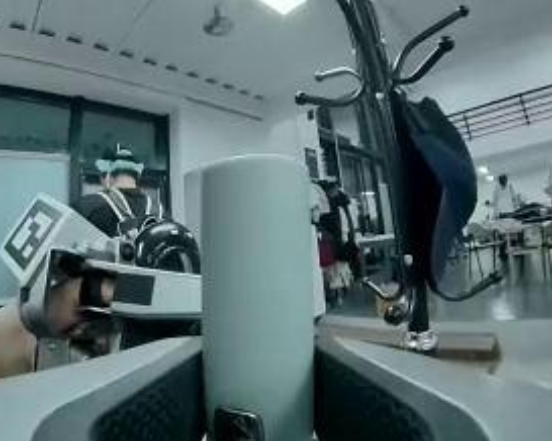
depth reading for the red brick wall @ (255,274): No red brick wall in view
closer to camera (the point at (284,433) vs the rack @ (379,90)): The point at (284,433)
